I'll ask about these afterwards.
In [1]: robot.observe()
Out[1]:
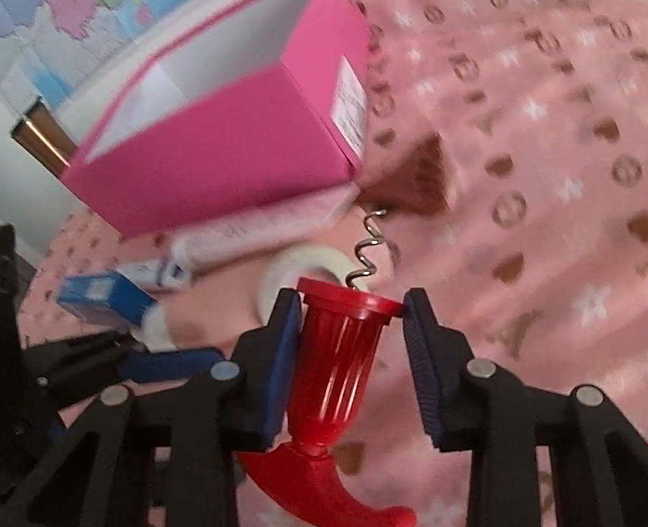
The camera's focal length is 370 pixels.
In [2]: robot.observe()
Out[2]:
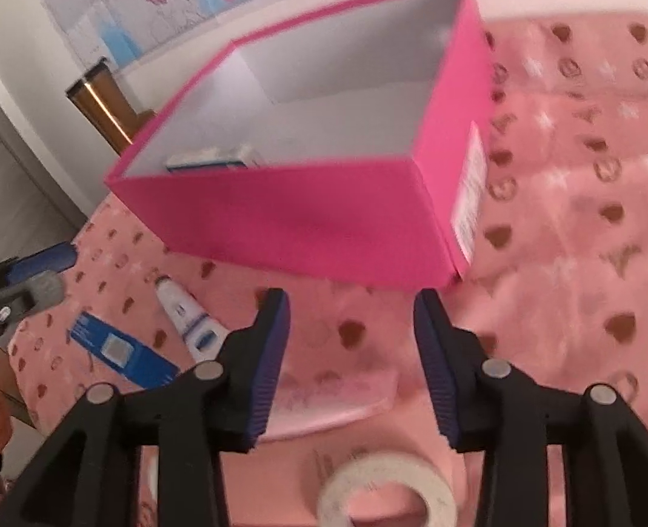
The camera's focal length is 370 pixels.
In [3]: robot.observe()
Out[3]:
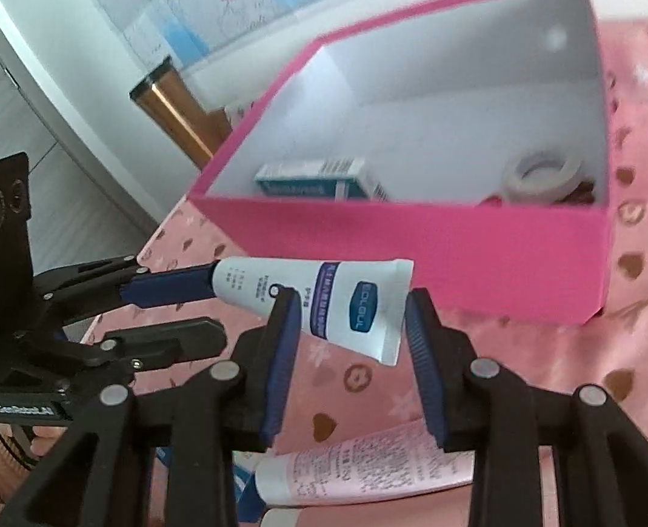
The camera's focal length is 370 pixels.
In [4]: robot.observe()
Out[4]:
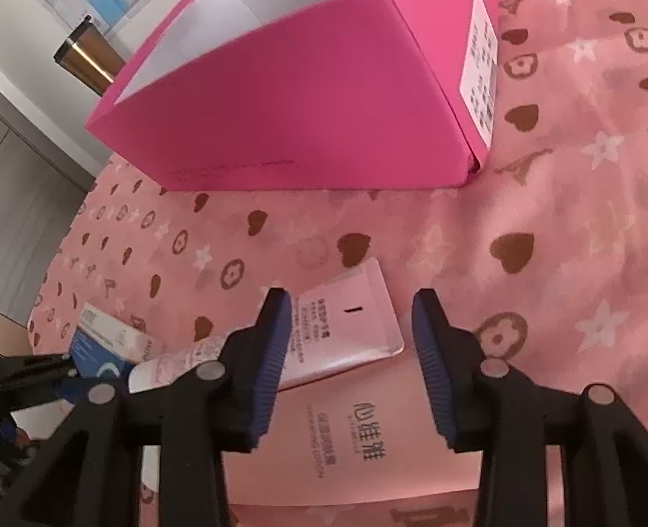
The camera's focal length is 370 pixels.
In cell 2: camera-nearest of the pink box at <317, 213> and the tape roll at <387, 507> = The tape roll
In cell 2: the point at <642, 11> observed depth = 184 millimetres
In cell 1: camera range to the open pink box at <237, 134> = 229 millimetres
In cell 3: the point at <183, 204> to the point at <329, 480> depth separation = 379 millimetres
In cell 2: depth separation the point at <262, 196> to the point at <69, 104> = 616 millimetres
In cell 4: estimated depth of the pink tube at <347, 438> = 122 millimetres
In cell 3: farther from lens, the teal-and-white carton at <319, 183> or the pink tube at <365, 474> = The teal-and-white carton
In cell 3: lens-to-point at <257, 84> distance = 542 millimetres
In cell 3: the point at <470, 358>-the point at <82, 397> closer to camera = The point at <470, 358>
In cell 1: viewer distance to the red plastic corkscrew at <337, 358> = 107 millimetres
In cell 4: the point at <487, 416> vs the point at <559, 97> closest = The point at <487, 416>
